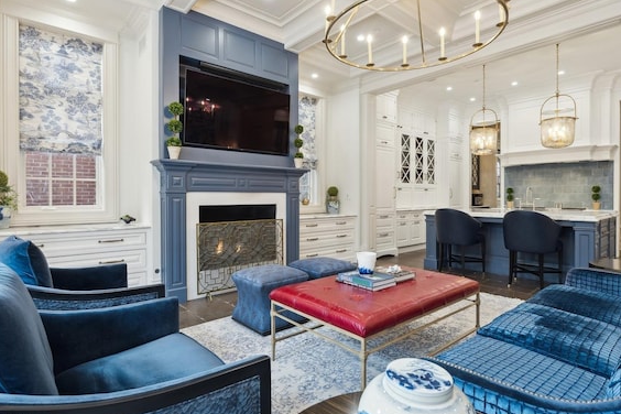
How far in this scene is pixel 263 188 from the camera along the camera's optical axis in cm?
424

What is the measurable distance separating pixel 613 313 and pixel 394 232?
14.5 feet

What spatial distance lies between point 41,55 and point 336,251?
4323mm

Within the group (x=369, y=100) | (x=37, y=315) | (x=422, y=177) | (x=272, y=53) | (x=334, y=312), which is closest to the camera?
(x=37, y=315)

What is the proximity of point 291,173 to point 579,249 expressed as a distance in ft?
11.5

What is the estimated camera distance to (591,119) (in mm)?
6131

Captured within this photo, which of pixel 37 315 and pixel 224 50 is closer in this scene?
pixel 37 315

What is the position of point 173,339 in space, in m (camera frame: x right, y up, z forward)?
(-0.63, -0.61, 1.61)

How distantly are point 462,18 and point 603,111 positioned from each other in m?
4.14

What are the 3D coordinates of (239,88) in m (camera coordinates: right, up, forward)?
(-0.83, 1.38, 4.01)

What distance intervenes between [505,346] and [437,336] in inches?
45.8

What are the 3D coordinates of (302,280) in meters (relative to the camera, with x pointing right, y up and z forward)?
(-0.07, -0.61, 2.89)

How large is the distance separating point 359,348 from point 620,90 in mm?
6914

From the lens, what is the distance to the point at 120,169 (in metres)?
3.95

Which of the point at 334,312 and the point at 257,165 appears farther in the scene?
the point at 257,165

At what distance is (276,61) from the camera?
4375 millimetres

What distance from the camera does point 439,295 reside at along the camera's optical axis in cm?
220

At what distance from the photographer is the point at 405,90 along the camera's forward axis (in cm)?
656

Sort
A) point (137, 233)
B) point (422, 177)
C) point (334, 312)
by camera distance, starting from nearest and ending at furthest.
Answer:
point (334, 312)
point (137, 233)
point (422, 177)

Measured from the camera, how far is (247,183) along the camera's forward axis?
4.08m

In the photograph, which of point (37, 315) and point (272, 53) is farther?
point (272, 53)

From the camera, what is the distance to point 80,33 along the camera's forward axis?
360 centimetres

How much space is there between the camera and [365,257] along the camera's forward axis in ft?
7.90
